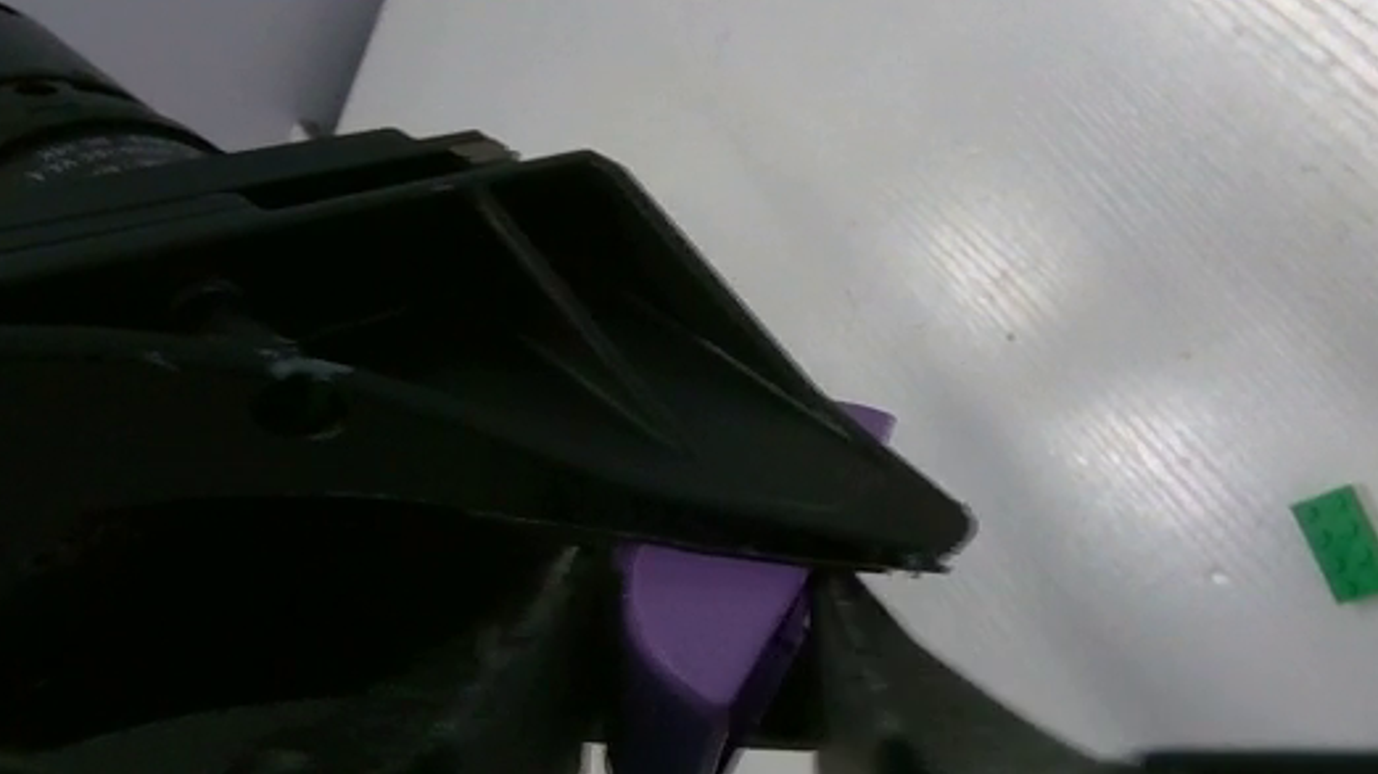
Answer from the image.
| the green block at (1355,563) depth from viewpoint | 298mm |
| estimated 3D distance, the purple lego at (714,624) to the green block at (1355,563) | 255mm |
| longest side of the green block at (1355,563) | 32mm |
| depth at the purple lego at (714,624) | 119mm |
